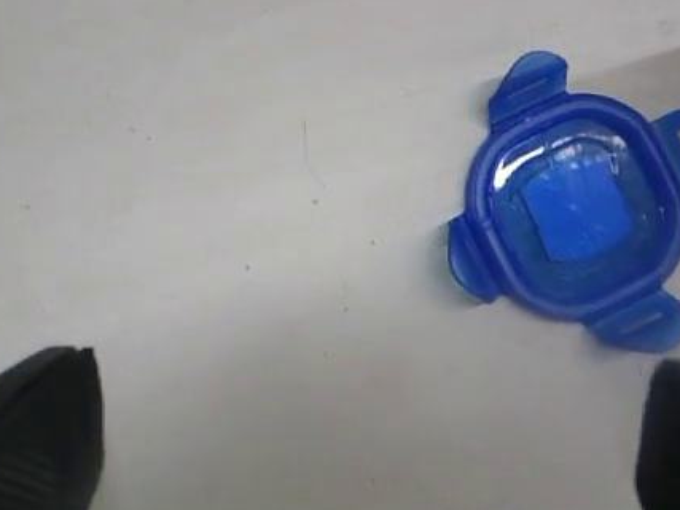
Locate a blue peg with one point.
Not in frame.
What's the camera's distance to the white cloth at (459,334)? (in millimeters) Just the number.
Can't see any white cloth.
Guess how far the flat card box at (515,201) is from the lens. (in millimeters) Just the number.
Flat card box not found.
